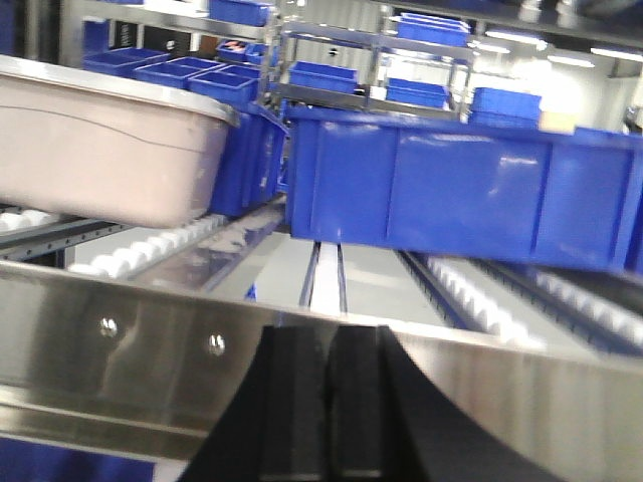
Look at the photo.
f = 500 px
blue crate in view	Yep
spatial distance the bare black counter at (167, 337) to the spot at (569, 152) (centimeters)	Not visible
